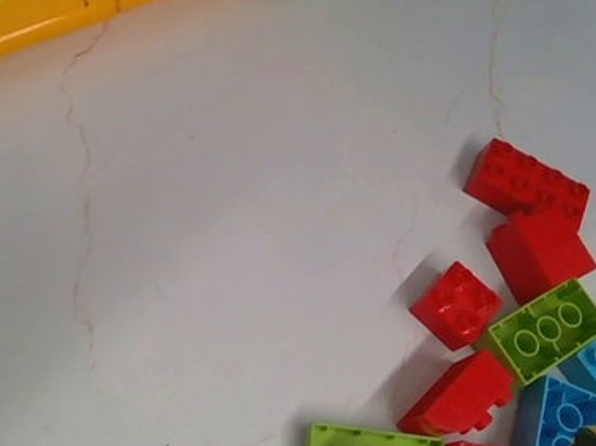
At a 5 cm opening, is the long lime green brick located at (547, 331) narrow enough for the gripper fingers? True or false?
true
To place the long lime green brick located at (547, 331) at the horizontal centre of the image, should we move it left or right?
left
